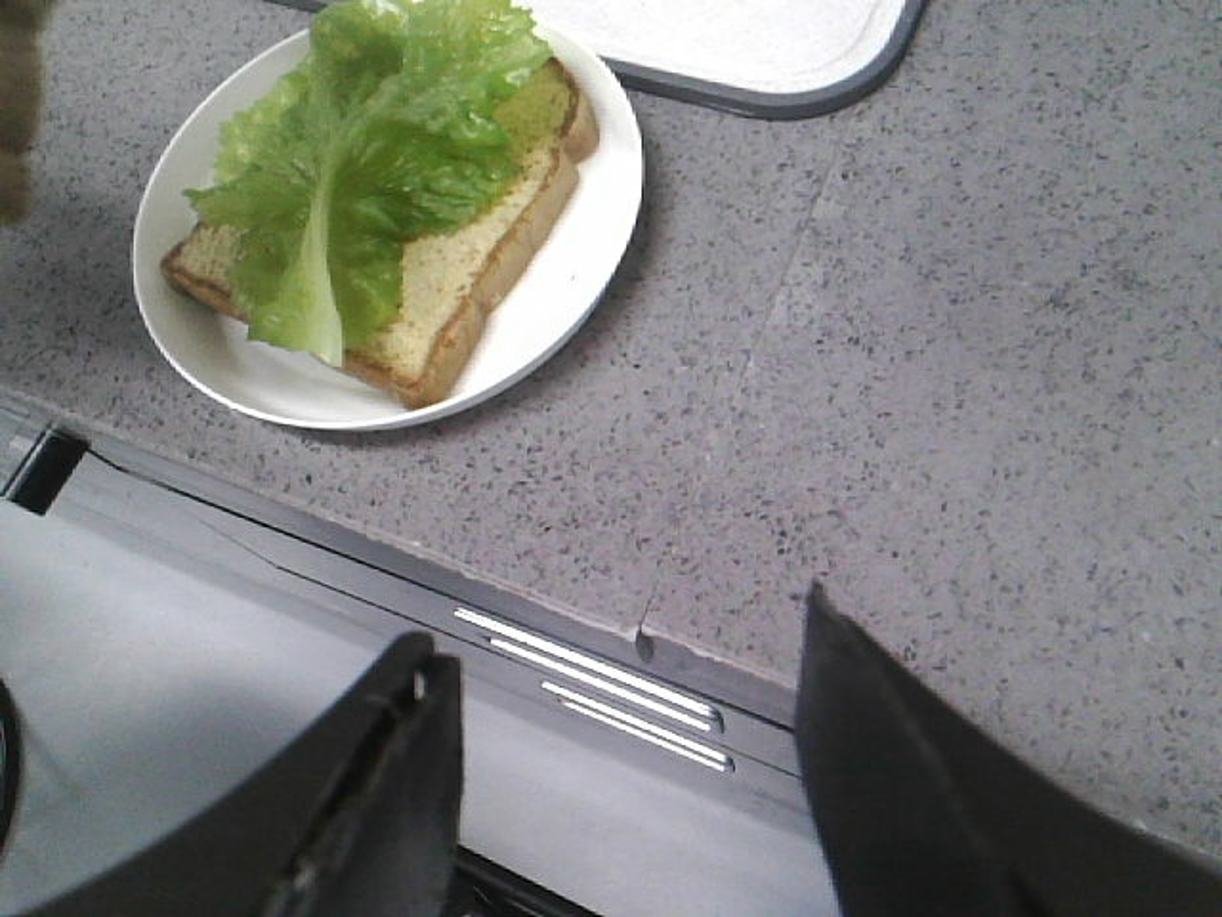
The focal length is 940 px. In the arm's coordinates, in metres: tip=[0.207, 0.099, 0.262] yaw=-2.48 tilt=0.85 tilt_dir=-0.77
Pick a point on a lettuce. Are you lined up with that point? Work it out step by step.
Lettuce: pixel (375, 148)
Going straight down, the gripper lands at: (718, 820)
Offset right in the image ≈ -0.095 m
Offset up in the image ≈ 0.203 m
Image right, in the arm's axes = (cos(yaw), sin(yaw)) = (cos(-2.48), sin(-2.48)) = (-0.789, -0.614)
Image up, in the arm's axes = (-sin(yaw), cos(yaw)) = (0.614, -0.789)
Move = offset right · image right + offset up · image up = -0.095 · (-0.789, -0.614) + 0.203 · (0.614, -0.789) = (0.200, -0.102) m
Goal = tip + move = (0.207, 0.099) + (0.200, -0.102) = (0.407, -0.003) m
Length of the move = √(0.200² + (-0.102)²) = 0.225 m
Lined up (within 0.02 m)? 0.225 ≥ 0.02, so no
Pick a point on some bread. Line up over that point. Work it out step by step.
Bread: pixel (461, 276)
Going straight down, the gripper lands at: (718, 820)
Offset right in the image ≈ -0.070 m
Offset up in the image ≈ 0.165 m
Image right, in the arm's axes = (cos(yaw), sin(yaw)) = (cos(-2.48), sin(-2.48)) = (-0.789, -0.614)
Image up, in the arm's axes = (-sin(yaw), cos(yaw)) = (0.614, -0.789)
Move = offset right · image right + offset up · image up = -0.070 · (-0.789, -0.614) + 0.165 · (0.614, -0.789) = (0.157, -0.087) m
Goal = tip + move = (0.207, 0.099) + (0.157, -0.087) = (0.364, 0.012) m
Length of the move = √(0.157² + (-0.087)²) = 0.179 m
Lined up before moving (within 0.02 m)? 0.179 ≥ 0.02, so no
